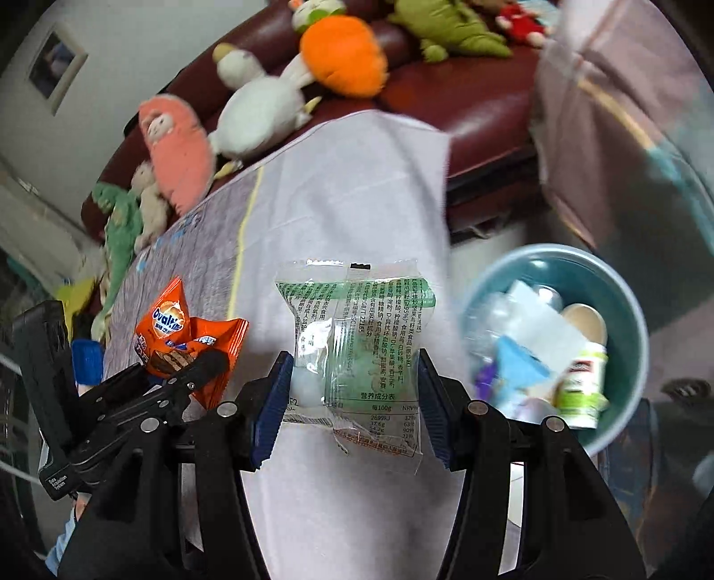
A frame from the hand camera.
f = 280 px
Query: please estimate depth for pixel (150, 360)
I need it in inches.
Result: 6 in
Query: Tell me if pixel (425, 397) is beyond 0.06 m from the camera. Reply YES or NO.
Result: YES
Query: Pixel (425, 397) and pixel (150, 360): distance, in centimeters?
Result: 19 cm
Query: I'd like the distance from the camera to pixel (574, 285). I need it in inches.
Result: 10 in
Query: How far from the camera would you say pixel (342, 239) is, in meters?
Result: 0.30 m
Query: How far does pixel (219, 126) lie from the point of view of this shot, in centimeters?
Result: 60 cm
